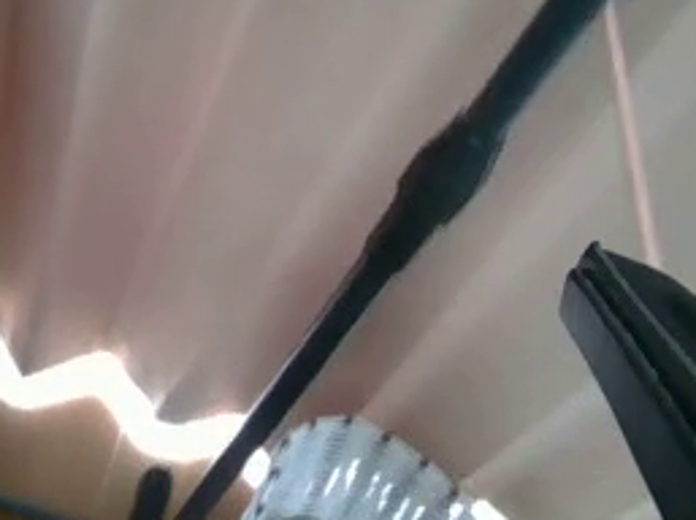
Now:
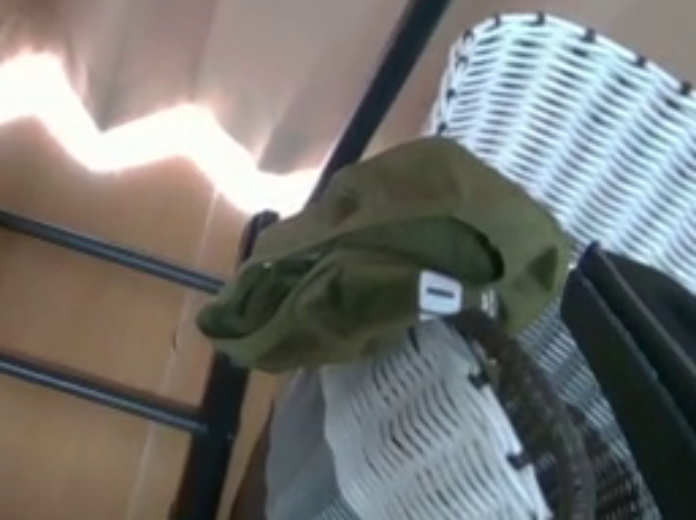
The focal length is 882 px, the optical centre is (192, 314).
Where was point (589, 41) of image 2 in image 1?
[386, 440]
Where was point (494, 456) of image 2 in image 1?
out of view
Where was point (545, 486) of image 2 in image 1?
out of view
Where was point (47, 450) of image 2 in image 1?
out of view
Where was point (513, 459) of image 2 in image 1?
out of view
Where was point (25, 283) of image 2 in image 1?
out of view
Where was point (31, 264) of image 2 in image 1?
out of view
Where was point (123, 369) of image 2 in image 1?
out of view
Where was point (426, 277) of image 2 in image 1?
out of view
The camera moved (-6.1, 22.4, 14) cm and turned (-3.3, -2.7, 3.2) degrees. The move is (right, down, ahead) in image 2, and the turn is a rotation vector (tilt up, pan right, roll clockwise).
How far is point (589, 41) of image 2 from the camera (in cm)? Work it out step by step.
Match in image 1: (386, 440)
Lens distortion: small
Without the rotation = (386, 440) rotated by (3.3, 2.7, -3.2) degrees = (434, 377)
Parallax in y = 377 − 41 = 336 px
Pixels from centre = 377 − 314 = 63 px
Depth = (focal length × move down − pixels from centre × move ahead) / parallax = (882 × 22.4 − 63 × 14) / 336 = (19756.8 − 882) / 336 = 18874.8 / 336 = 56.2 cm
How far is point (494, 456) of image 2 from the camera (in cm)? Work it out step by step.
Match in image 1: out of view, so can't triangulate
Estimated depth ≈ 39.1 cm
